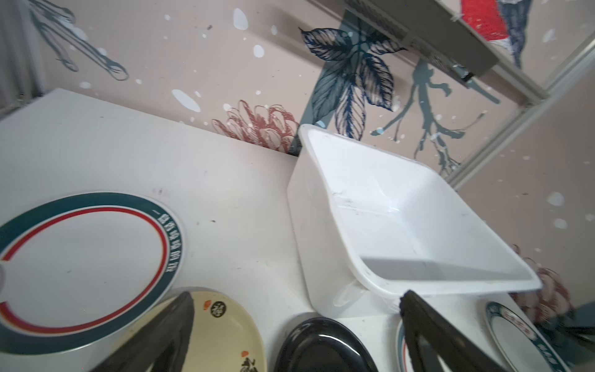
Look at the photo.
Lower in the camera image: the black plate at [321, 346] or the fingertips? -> the black plate at [321, 346]
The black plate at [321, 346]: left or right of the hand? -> right
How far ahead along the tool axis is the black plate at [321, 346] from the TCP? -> ~9.3 centimetres
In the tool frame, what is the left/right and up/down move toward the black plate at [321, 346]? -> right by 3.5 centimetres, then down by 21.8 centimetres
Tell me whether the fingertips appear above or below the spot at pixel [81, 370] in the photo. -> above
